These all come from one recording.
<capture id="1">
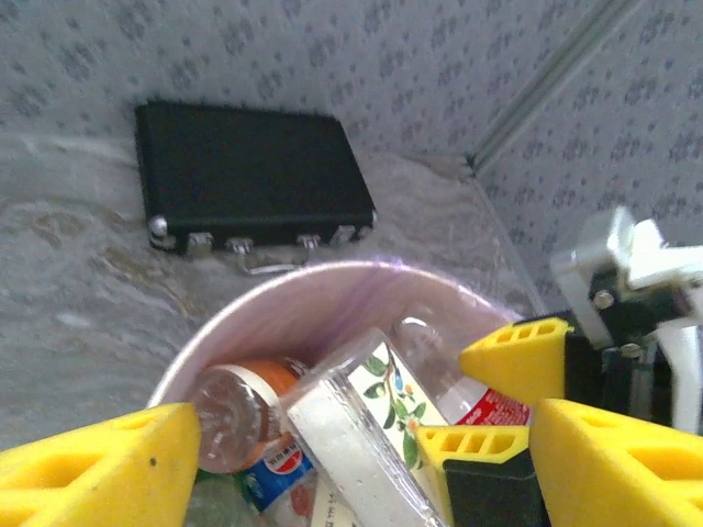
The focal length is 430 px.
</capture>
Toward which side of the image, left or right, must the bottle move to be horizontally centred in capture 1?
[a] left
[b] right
[b]

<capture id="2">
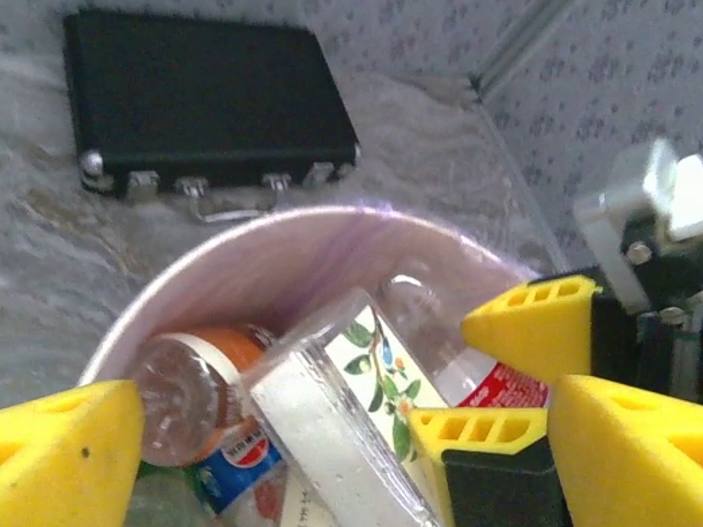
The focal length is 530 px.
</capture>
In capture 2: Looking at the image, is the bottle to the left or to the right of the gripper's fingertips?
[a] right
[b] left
[b]

